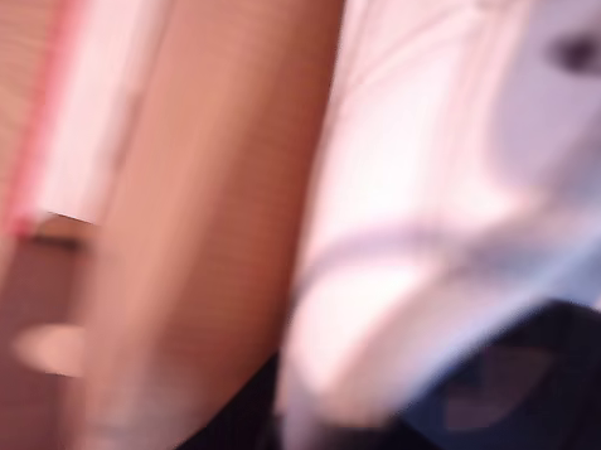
<question>Find the distance between pixel (397, 432) and the camera. [millimeters]</question>
<answer>91 mm</answer>
<question>Based on this photo, what's the distance between pixel (347, 419) and pixel (397, 432)? [millimeters]</question>
<answer>9 mm</answer>
<question>How far into the scene is pixel (240, 420), counting from the camera? [millimeters]</question>
<answer>95 mm</answer>
